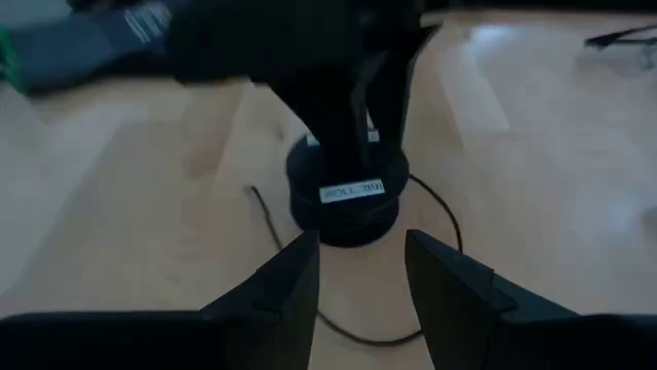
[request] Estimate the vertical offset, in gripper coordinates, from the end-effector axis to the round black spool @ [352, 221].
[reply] 2.2 centimeters down
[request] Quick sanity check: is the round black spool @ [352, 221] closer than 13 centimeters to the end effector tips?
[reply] yes
